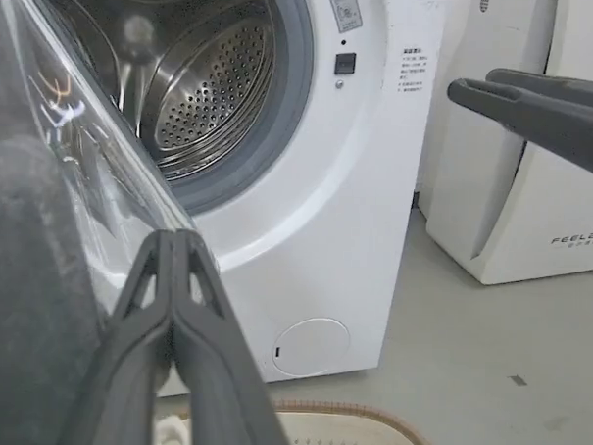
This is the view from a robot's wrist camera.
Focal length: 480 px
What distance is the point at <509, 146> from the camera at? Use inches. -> about 35.2in
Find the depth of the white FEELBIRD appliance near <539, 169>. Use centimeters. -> about 88.0cm
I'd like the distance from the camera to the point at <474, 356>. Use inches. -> about 33.6in
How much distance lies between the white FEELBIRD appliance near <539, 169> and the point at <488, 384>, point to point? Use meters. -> about 0.359m
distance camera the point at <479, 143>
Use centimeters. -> about 95.3cm
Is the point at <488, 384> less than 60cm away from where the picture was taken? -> no
